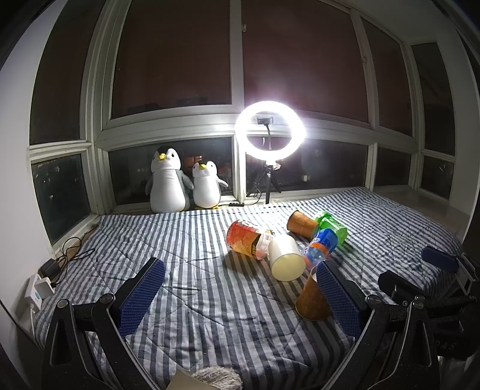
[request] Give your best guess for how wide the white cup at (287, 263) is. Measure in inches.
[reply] Maybe 2.7in.
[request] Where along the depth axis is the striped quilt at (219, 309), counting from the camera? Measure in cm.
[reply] Somewhere near 30.3cm.
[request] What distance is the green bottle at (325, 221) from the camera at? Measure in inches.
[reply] About 20.6in.
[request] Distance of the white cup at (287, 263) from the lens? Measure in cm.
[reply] Maybe 35.9cm.
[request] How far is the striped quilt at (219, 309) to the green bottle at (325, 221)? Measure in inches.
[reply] That's roughly 15.7in.
